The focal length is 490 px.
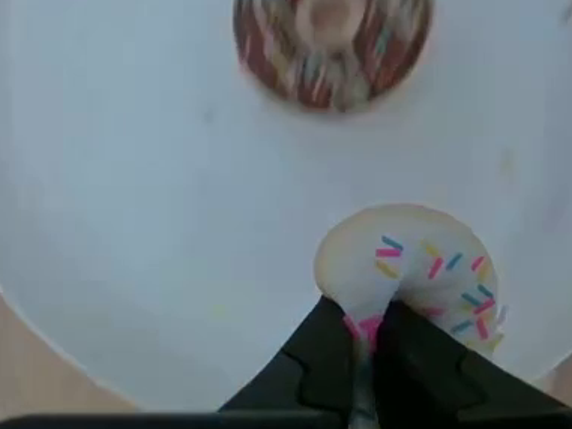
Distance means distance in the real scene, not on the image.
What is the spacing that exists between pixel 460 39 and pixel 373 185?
4.5 cm

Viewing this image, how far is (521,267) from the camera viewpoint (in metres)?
0.135

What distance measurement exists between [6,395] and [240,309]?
10.5 centimetres

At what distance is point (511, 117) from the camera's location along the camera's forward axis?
12.8 centimetres

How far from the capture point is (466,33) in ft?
0.405

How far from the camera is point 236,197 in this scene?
14.6cm

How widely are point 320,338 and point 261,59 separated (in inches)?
2.69

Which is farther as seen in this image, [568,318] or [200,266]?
[200,266]

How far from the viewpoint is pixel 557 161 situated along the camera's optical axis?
0.128m

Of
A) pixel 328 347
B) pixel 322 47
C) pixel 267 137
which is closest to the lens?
pixel 328 347

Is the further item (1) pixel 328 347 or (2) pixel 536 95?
(2) pixel 536 95

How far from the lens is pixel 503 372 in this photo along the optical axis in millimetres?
66

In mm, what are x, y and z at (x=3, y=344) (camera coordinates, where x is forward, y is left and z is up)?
(180, 103, -47)

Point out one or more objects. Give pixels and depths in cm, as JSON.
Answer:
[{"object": "tiny white sprinkled donut", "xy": [412, 278], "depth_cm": 9.6}, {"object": "tiny brown donut", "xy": [334, 5], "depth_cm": 11.1}]

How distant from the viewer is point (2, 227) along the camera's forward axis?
147mm

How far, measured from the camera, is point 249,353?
6.18 inches

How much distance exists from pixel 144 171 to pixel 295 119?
1.89 inches

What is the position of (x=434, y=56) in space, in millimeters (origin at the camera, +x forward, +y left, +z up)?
(126, -39, 42)
